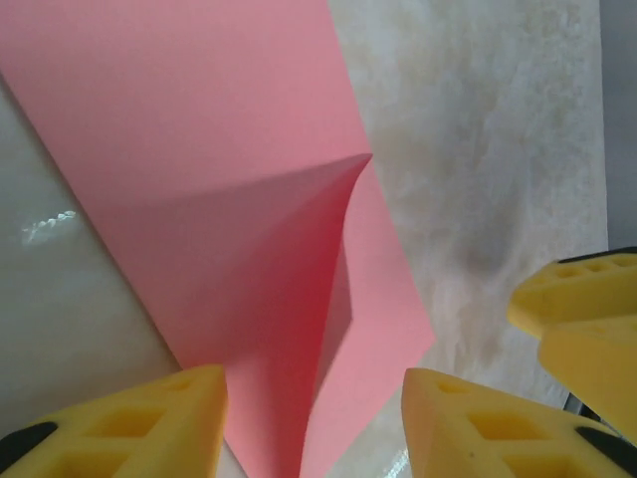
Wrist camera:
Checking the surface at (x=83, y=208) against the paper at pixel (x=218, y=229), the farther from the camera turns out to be the paper at pixel (x=218, y=229).
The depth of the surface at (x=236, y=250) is 10.6 centimetres.
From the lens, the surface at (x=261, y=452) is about 11.5 centimetres away.
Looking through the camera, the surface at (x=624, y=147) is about 47.7 centimetres away.
